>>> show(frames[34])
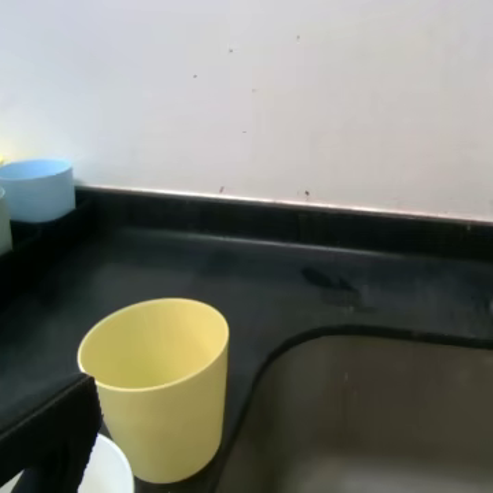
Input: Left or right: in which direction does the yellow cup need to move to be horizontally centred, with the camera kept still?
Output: right
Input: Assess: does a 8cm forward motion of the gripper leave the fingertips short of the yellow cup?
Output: yes
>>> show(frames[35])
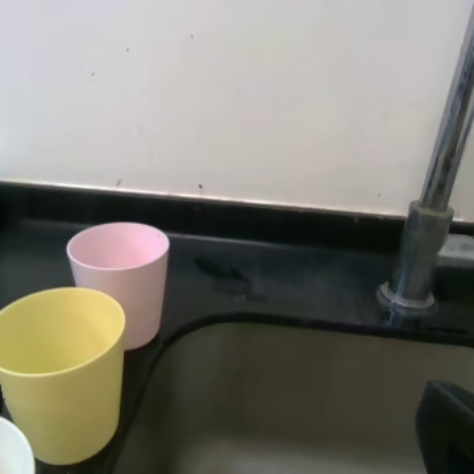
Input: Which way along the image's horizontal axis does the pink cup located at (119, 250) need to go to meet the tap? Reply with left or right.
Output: right
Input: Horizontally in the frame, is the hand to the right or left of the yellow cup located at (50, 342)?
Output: right
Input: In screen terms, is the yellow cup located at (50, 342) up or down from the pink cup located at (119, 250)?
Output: down
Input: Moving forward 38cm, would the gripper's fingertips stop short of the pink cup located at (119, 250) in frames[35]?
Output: no
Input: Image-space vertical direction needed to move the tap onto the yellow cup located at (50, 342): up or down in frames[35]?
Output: down
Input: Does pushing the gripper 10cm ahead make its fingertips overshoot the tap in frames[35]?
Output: no
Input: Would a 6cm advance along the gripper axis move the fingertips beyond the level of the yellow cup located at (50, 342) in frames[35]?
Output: no
